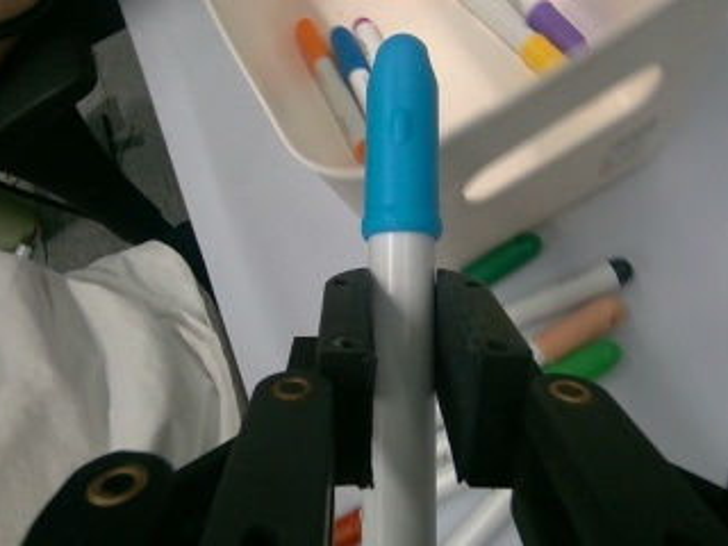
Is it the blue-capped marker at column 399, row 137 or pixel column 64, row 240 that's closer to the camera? The blue-capped marker at column 399, row 137 is in front.
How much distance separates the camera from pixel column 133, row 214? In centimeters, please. It's roughly 60.9cm from the lens.
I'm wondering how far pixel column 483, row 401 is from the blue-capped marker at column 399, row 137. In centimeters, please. Close to 5.6cm.
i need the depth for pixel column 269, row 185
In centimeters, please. The depth is 35.7cm.
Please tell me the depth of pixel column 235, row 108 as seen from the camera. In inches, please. The depth is 15.3in.
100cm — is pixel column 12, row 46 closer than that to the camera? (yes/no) yes
